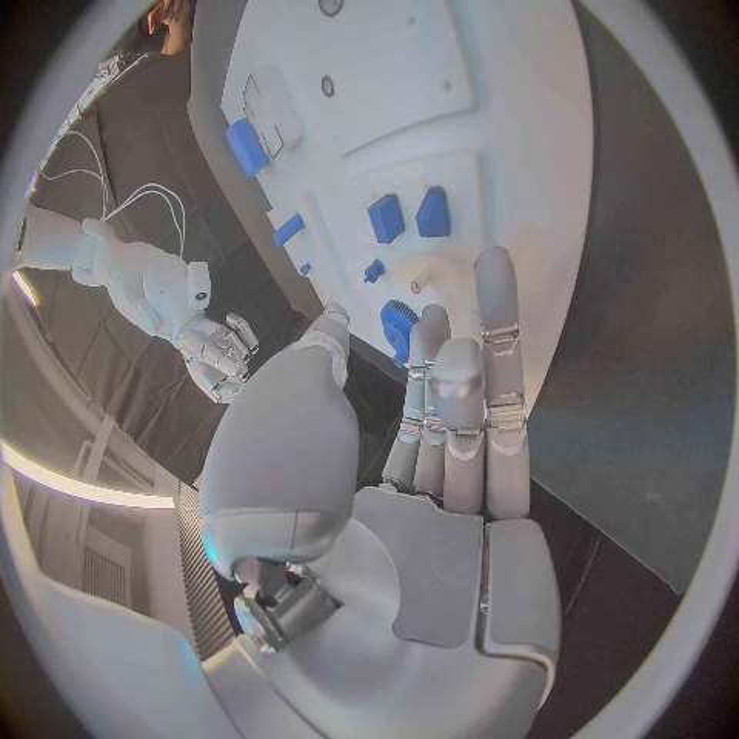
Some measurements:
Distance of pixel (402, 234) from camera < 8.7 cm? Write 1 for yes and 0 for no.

0

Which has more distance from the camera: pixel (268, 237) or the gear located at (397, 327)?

Pixel (268, 237)

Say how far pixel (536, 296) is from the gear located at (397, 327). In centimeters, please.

13.7 cm

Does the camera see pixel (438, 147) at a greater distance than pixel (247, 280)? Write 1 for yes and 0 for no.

0

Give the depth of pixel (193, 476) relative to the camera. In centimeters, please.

96.9 cm

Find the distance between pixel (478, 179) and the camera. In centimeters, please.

7.7 cm

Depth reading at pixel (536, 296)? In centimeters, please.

9.6 cm

